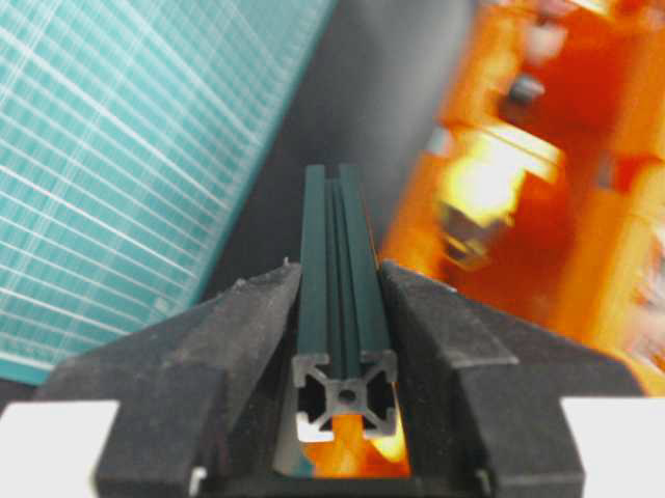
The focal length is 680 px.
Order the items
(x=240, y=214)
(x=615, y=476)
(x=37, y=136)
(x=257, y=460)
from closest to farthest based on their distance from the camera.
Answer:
(x=615, y=476) < (x=257, y=460) < (x=37, y=136) < (x=240, y=214)

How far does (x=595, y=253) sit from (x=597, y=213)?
0.082 feet

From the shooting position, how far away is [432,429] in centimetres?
10.7

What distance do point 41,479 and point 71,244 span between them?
0.290m

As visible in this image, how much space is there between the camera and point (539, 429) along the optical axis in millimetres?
78

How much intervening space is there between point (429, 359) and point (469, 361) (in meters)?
0.012

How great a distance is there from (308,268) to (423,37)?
51.0 centimetres

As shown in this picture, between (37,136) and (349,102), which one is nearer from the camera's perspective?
(37,136)

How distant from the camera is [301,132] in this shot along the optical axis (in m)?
0.487

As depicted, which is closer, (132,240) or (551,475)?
(551,475)

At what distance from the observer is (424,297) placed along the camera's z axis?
0.120 meters

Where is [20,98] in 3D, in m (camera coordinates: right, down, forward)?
(-0.132, -0.069, 0.289)

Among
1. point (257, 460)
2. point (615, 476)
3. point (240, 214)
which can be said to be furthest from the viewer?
point (240, 214)

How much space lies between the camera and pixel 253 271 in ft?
1.524

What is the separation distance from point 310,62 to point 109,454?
1.398 feet

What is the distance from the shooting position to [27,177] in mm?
306

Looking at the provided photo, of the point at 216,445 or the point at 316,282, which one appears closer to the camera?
the point at 216,445

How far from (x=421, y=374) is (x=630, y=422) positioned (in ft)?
0.120

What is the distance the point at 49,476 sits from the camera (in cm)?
6.8

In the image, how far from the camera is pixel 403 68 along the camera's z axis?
0.593 metres

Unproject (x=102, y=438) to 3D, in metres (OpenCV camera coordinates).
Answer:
(-0.026, 0.020, 0.076)

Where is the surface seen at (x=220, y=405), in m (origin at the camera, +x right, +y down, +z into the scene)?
(-0.013, 0.017, 0.080)

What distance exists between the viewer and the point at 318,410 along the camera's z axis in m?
0.130
